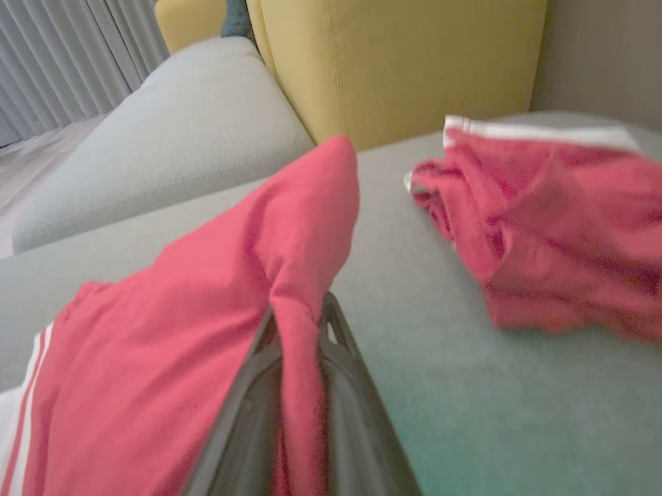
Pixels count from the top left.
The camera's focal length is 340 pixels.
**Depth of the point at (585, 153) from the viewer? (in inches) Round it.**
about 9 in

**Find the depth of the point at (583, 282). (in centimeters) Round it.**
about 15 cm

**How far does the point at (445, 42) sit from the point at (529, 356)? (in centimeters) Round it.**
about 42 cm

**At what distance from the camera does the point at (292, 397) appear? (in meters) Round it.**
about 0.07 m

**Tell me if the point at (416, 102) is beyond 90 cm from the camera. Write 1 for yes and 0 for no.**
0

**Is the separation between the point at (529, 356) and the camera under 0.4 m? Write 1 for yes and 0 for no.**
1

